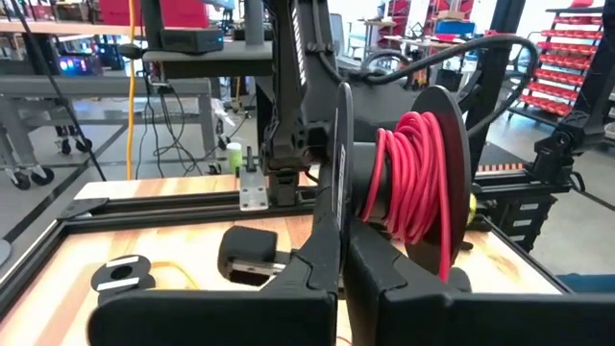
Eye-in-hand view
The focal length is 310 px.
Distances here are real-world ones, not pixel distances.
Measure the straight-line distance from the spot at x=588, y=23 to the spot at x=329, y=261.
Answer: 4.369 meters.
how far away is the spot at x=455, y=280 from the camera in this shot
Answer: 0.215 meters.
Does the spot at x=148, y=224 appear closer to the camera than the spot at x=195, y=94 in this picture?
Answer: Yes.
